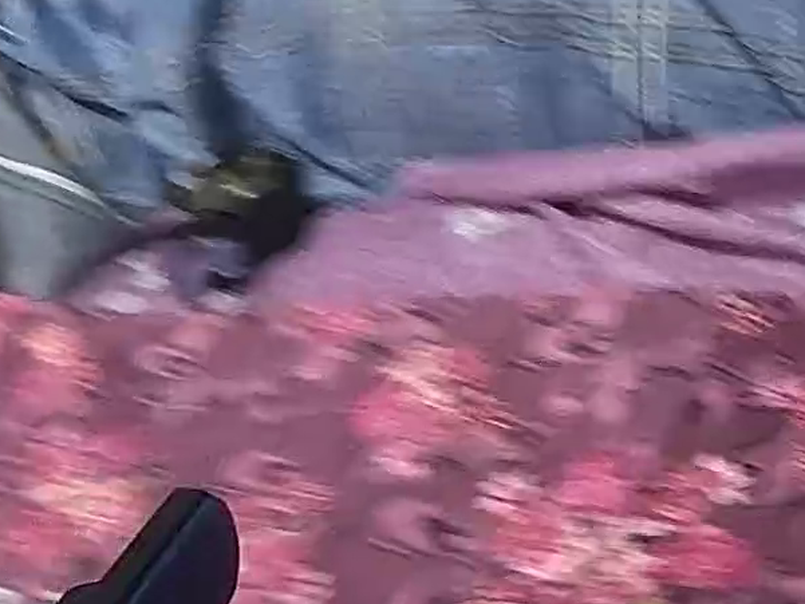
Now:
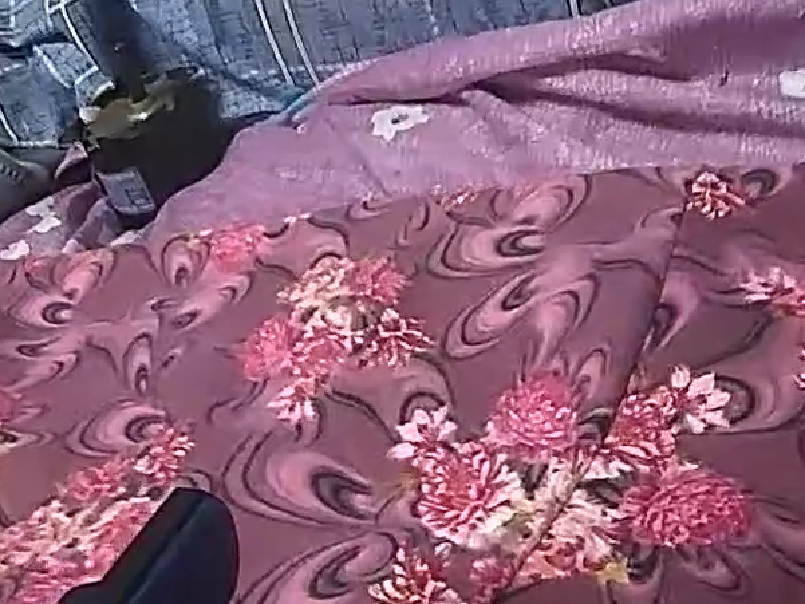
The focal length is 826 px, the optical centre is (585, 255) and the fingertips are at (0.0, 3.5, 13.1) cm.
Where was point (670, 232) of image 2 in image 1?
[707, 346]
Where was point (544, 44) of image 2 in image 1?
[607, 172]
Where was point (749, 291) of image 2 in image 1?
[766, 398]
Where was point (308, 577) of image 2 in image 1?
[414, 597]
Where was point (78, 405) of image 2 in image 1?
[208, 448]
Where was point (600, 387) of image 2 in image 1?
[648, 465]
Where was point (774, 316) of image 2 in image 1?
[784, 418]
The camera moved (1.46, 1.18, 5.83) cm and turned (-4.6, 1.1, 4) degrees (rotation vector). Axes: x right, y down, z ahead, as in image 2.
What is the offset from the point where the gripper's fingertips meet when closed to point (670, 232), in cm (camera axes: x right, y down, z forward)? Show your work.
Match in image 1: (707, 346)
Lens distortion: small
With the camera's turn undone = (707, 346) rotated by (4.6, -1.1, -4) degrees = (694, 271)
Shift in y = 271 - 232 = 39 px
Pixels from centre = 271 - 255 = 16 px
Depth = (focal length * move down - pixels from centre * move ahead) / shift = (826 * 1.18 - 16 * 5.83) / 39 = (974.68 - 93.28) / 39 = 881.4 / 39 = 22.6 cm
Right of the camera = (x - centre x) * depth / focal length = (670 - 585) * 22.6 / 826 = 2.3 cm
Down from the camera = (y - centre y) * depth / focal length = (232 - 255) * 22.6 / 826 = -0.6 cm
From the fingertips = (right, down, depth) - fingertips = (2.3, -0.6, 22.6) - (0.0, 3.5, 13.1) = (2.3, -4.1, 9.5) cm
Is that point where the fingertips would close? no
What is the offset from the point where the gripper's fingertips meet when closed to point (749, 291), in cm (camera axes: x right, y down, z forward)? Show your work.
Match in image 1: (766, 398)
Lens distortion: too large to triangulate
Estimated depth ~ 20.3 cm
Right of the camera = (x - centre x) * depth / focal length = (749 - 585) * 20.3 / 826 = 4.0 cm
Down from the camera = (y - centre y) * depth / focal length = (291 - 255) * 20.3 / 826 = 0.9 cm
From the fingertips = (right, down, depth) - fingertips = (4.0, 0.9, 20.3) - (0.0, 3.5, 13.1) = (4.0, -2.6, 7.2) cm
Is that point where the fingertips would close? no
